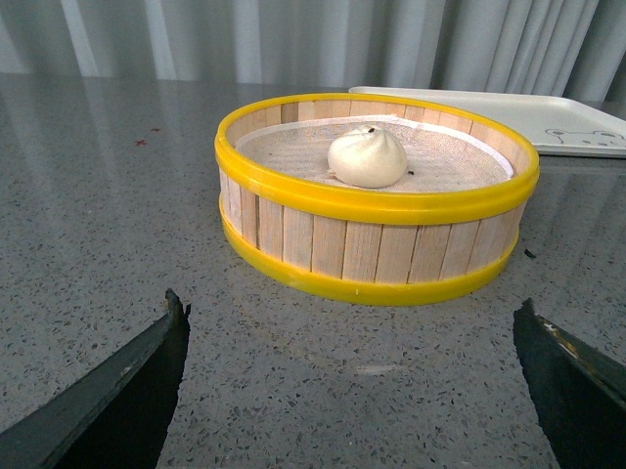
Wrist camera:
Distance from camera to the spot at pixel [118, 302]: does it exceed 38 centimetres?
No

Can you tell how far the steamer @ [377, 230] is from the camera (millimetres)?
Around 191 millimetres.

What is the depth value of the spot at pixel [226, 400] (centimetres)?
It's about 16.3 centimetres away.

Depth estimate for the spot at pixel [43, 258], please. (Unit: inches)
About 9.4 inches from the camera.

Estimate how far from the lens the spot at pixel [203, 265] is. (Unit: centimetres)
About 24.2 centimetres from the camera.

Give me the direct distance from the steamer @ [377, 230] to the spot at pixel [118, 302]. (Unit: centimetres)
About 14.3 centimetres.

